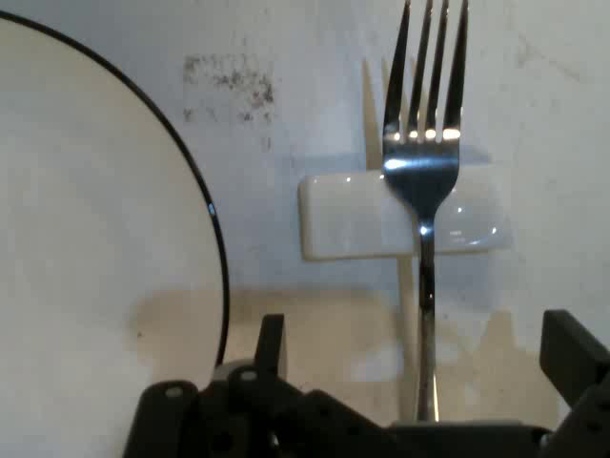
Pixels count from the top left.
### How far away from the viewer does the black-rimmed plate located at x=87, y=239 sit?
Approximately 21 centimeters.

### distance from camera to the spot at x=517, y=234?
Approximately 22 centimeters.

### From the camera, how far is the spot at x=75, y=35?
Approximately 21 centimeters.

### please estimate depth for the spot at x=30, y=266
Approximately 21 centimeters.

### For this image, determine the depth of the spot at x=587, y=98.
Approximately 22 centimeters.

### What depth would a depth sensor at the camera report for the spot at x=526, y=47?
Approximately 22 centimeters.

